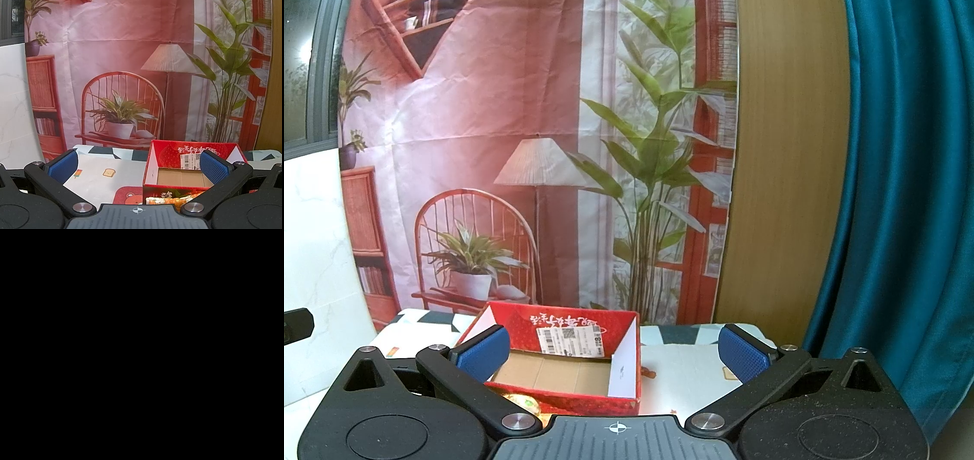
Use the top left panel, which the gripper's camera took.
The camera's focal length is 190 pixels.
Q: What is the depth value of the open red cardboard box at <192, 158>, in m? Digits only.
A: 0.616
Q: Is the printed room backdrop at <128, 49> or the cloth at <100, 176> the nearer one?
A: cloth
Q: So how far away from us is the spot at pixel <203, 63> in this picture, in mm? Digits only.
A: 746
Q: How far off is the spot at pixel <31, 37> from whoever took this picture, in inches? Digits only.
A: 30.8
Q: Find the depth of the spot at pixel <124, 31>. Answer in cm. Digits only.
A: 73.6
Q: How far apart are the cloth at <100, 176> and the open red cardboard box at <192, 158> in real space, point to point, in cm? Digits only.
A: 32.2
